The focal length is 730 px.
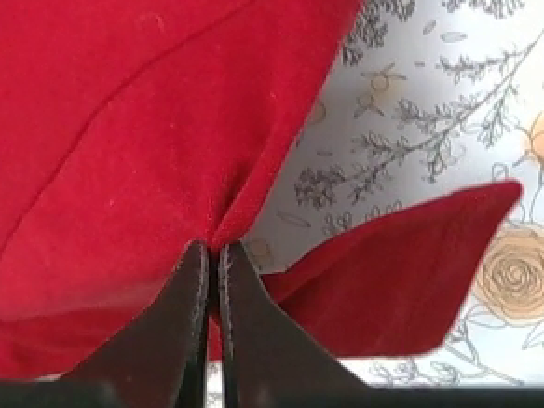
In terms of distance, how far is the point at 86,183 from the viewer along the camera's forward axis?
32.6cm

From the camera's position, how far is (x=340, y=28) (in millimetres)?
279

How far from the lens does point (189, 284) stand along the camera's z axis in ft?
0.387

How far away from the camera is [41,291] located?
1.133ft

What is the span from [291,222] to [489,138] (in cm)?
8.8

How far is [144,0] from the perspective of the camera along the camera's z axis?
0.303 metres

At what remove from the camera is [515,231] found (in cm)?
29.3

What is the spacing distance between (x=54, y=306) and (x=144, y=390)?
0.927 feet

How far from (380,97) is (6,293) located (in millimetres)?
204

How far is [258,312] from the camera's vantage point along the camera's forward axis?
105 millimetres

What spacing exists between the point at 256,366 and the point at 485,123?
0.222 meters

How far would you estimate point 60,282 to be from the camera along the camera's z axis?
34.0cm

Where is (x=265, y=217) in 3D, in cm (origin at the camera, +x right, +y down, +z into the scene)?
(-0.3, 0.5, 32.3)

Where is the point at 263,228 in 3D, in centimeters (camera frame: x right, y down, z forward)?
(-0.4, 1.0, 32.3)

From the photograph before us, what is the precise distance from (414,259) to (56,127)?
183mm

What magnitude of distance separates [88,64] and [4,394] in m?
0.301

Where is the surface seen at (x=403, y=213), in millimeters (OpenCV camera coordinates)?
(41, 3, 237)

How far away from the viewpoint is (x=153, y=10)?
30.3 centimetres
